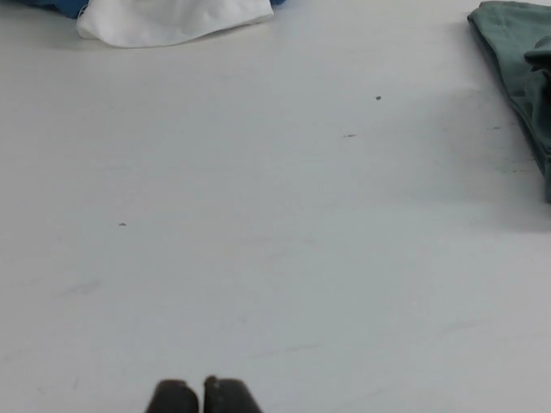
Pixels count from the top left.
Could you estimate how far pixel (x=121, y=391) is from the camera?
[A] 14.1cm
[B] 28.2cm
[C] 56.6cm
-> [B]
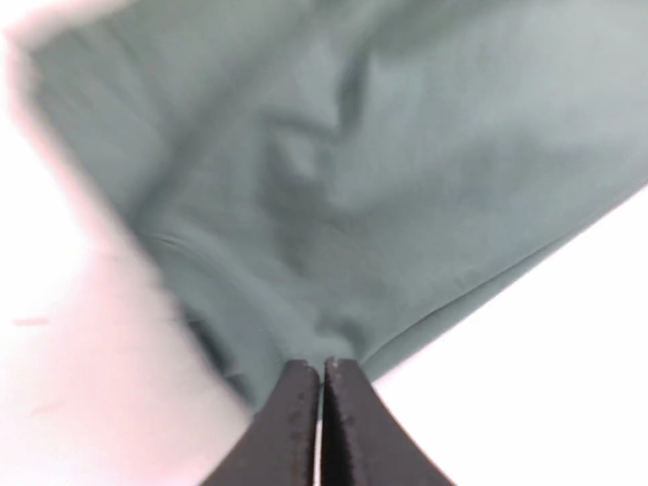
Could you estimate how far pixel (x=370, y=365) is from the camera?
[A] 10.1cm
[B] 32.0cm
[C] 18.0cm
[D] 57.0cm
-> [B]
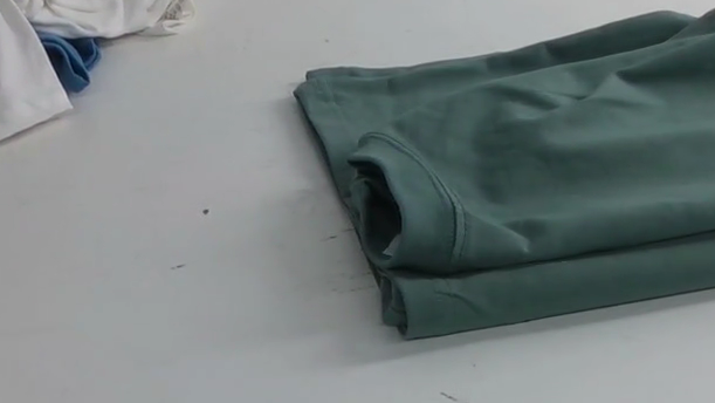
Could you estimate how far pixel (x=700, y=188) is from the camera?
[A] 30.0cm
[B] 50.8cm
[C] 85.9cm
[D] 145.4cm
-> [B]
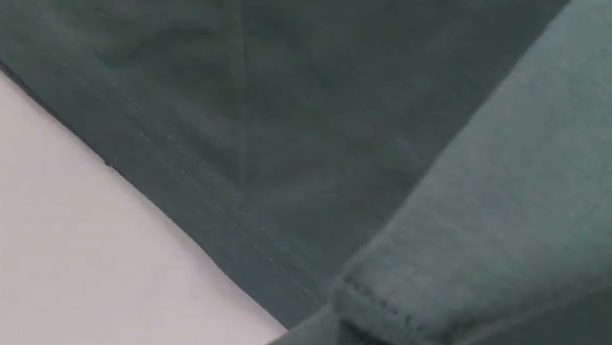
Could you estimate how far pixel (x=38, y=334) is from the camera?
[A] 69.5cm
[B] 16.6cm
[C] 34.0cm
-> [C]
